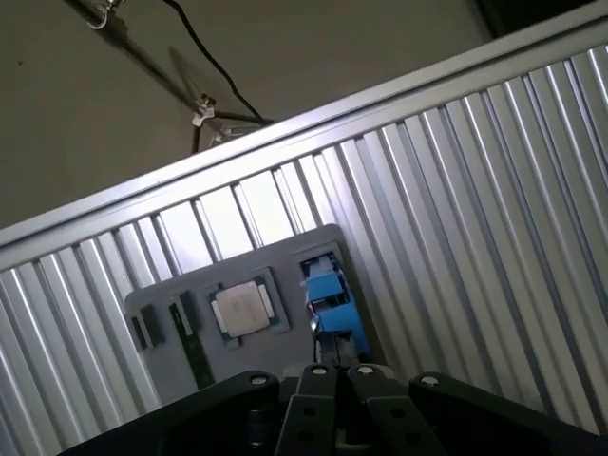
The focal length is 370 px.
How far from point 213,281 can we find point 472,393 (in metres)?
0.264

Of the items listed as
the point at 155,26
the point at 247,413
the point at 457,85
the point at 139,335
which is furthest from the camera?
the point at 155,26

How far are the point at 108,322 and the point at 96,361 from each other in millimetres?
38

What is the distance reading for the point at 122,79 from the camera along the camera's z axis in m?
1.110

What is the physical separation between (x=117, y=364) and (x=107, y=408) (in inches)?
1.72

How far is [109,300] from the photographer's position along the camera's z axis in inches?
13.39

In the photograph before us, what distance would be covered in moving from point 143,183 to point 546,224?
0.367m

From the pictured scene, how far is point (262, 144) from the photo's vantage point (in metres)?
0.333

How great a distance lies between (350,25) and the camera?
1.103m

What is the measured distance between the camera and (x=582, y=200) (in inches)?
13.16

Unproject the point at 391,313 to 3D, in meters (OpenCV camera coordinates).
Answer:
(0.078, 0.075, 0.338)

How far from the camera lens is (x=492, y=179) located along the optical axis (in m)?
0.335

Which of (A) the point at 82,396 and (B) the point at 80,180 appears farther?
(B) the point at 80,180

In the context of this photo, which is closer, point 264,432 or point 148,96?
point 264,432

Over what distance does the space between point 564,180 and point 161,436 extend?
0.380 m

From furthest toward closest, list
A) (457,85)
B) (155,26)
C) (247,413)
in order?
(155,26)
(457,85)
(247,413)

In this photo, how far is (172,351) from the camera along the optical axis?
0.333 metres

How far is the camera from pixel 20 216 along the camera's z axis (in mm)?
1133

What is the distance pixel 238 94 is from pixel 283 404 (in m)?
1.107

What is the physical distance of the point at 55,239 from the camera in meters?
0.338

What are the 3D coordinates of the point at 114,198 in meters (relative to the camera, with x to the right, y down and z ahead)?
(-0.173, -0.029, 0.334)

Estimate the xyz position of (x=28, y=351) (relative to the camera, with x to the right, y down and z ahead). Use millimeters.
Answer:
(-258, 113, 342)
